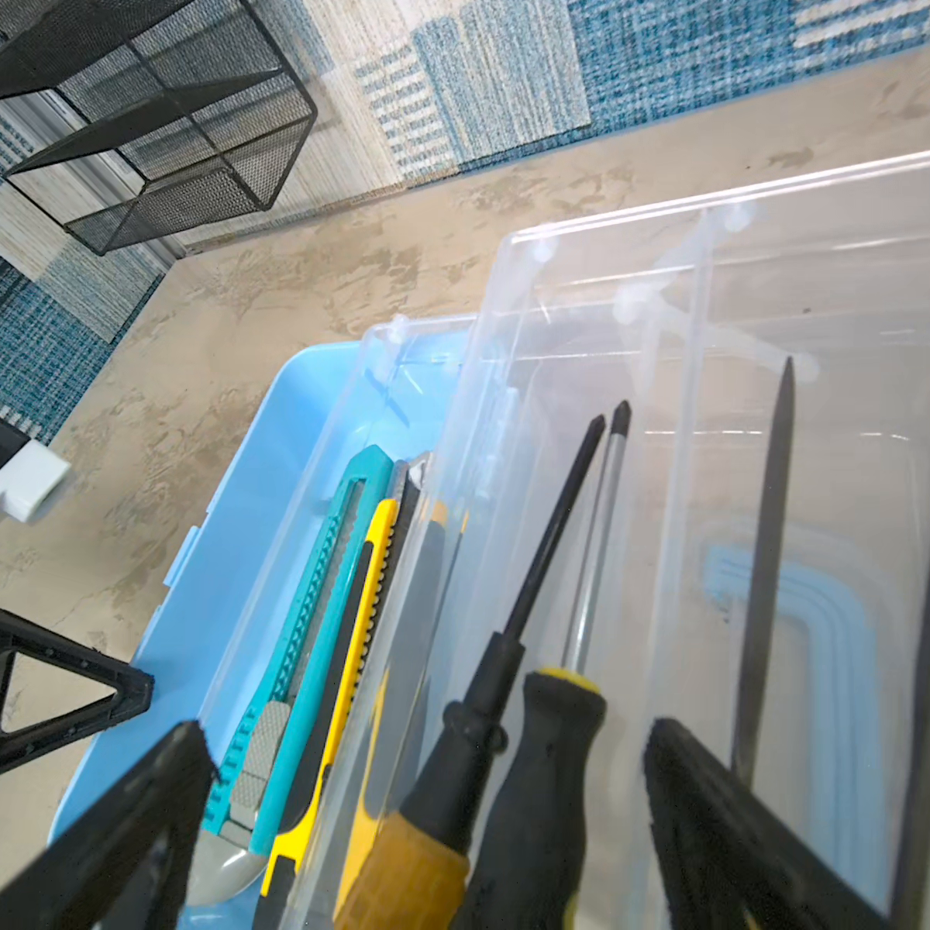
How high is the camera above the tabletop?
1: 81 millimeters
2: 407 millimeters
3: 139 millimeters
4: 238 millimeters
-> 4
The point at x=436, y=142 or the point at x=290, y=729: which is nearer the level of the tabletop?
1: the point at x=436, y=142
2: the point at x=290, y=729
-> 1
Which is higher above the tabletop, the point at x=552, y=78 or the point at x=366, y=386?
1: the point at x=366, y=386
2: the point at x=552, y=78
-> 1
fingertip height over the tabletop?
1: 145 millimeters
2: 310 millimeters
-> 1
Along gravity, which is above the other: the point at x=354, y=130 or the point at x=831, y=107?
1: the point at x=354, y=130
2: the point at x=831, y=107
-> 1
